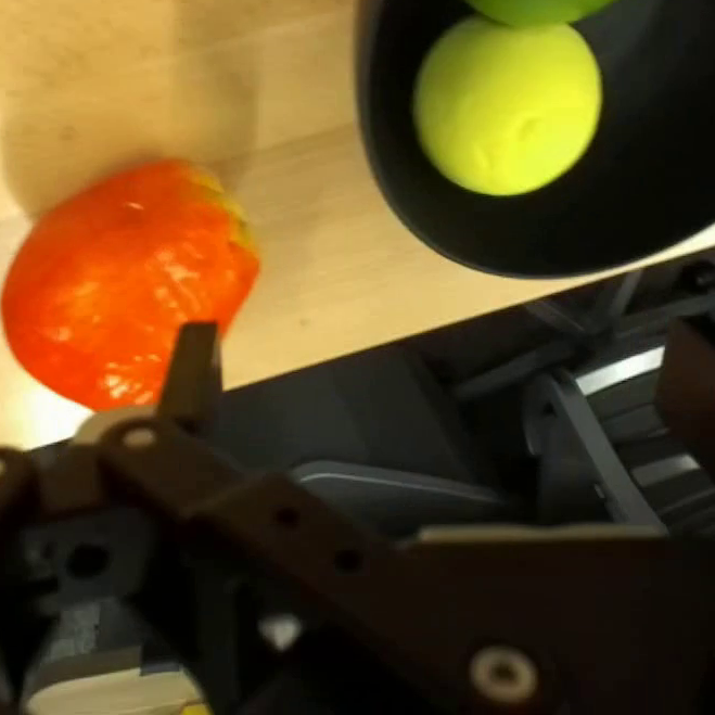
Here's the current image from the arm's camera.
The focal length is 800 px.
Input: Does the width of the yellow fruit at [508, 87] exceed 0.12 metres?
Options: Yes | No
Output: No
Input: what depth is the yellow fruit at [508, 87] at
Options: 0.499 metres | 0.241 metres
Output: 0.241 metres
